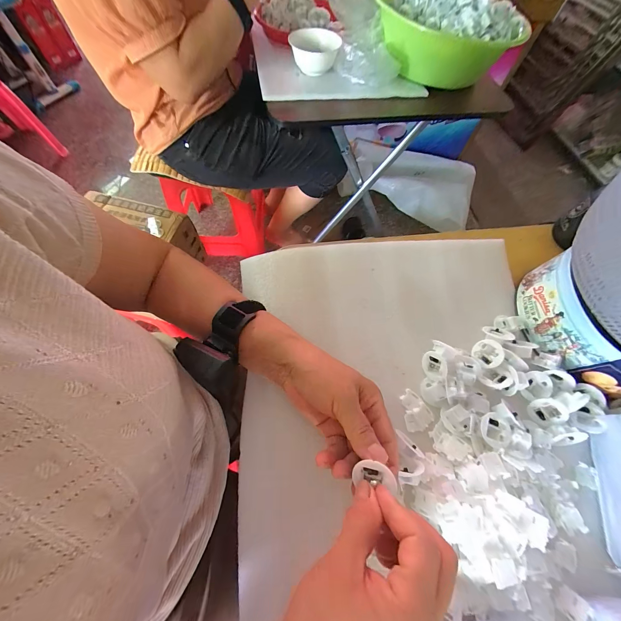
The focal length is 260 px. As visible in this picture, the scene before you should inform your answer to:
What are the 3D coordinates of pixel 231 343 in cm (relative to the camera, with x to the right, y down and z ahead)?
(-8.2, 3.4, 27.5)

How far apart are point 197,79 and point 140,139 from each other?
0.706ft

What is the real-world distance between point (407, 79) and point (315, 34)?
0.809 ft

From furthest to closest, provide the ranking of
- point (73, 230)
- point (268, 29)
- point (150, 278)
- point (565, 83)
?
point (565, 83)
point (268, 29)
point (150, 278)
point (73, 230)

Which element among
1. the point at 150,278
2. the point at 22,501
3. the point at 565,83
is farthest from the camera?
the point at 565,83

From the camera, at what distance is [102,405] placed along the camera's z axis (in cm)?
16.9

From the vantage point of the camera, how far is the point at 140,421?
0.19 m

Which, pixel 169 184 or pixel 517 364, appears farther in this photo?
pixel 169 184

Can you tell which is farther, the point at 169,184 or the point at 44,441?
the point at 169,184

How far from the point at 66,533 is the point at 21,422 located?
0.224 feet

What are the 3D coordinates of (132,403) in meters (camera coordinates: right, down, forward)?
(-0.124, 0.065, 0.184)

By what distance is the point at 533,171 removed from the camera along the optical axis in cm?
159.8

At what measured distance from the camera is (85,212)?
0.21 meters

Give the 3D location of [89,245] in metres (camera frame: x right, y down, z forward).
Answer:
(-0.179, -0.053, 0.214)

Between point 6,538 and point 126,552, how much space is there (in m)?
0.07

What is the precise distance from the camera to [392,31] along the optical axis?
1.776 feet

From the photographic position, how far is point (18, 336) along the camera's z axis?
14.3cm

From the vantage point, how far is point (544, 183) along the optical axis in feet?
5.30

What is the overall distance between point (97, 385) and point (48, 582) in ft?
0.33

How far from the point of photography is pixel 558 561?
0.24 m

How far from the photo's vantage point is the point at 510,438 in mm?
262

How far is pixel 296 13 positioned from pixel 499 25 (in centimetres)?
45.4

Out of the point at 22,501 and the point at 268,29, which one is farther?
the point at 268,29
